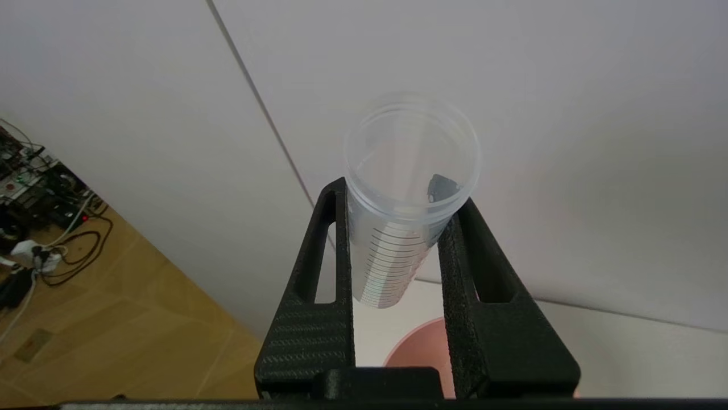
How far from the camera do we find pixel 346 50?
0.781 feet

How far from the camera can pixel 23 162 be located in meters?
2.008

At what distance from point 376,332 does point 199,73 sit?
304mm

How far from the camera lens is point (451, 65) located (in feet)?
0.728

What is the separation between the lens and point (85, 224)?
2.062 metres

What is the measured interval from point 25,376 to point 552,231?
1.991 metres

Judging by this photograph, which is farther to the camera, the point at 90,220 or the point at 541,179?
the point at 90,220

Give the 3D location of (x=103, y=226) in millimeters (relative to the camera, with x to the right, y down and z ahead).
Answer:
(-1415, 132, 2000)

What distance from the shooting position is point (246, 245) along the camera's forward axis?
52.7cm

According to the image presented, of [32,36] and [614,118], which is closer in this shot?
[614,118]

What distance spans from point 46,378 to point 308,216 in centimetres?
167.3

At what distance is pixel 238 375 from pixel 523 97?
1.260 metres

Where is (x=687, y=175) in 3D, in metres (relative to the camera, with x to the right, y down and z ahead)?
(0.201, -0.016, 0.224)

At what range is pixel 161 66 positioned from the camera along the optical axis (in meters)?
0.305

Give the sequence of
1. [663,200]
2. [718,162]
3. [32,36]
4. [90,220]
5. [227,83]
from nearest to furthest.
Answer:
[718,162]
[663,200]
[227,83]
[32,36]
[90,220]

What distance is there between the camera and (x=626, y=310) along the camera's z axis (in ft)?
1.123

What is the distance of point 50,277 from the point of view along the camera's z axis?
5.978 feet

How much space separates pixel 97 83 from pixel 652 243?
500 mm

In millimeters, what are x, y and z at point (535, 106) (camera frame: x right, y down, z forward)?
(107, -59, 224)

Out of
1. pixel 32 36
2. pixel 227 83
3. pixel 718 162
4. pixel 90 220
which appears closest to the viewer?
pixel 718 162

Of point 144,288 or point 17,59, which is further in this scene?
point 144,288

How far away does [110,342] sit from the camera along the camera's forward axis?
1.446 meters

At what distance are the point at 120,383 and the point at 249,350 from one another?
513mm
